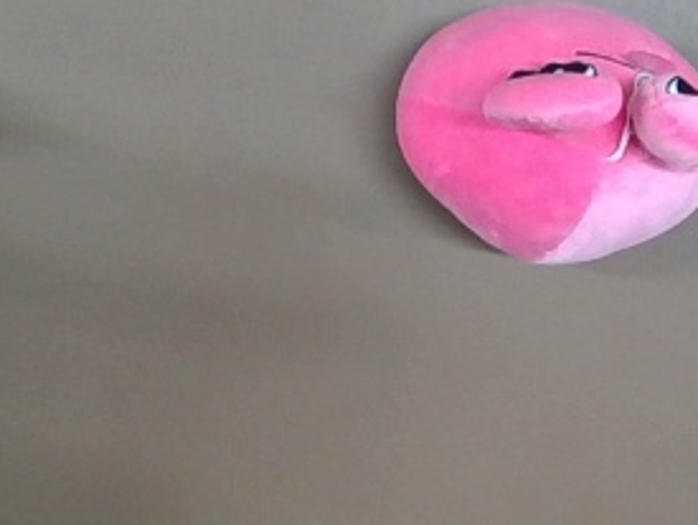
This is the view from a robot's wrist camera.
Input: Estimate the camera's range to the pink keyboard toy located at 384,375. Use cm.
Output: Not in view.
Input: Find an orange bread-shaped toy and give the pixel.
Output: Not found.
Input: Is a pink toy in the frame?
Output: Yes.
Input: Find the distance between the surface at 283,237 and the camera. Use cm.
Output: 67
